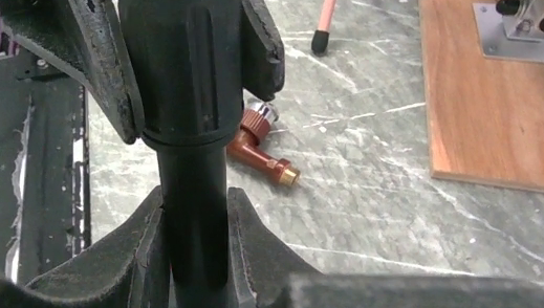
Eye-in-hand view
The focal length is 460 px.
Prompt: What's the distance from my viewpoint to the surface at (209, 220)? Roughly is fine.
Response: Estimated at 0.12 meters.

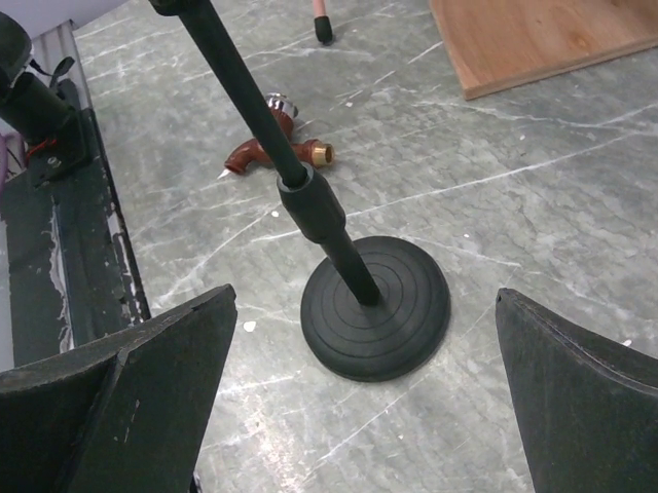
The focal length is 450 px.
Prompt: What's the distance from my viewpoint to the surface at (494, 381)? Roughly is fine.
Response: Estimated at 0.27 meters.

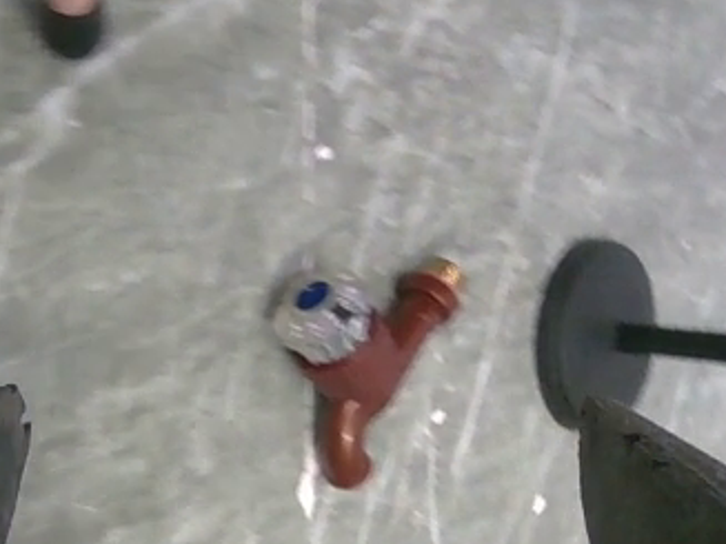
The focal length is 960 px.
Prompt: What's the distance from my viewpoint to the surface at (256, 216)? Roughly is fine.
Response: Estimated at 0.37 meters.

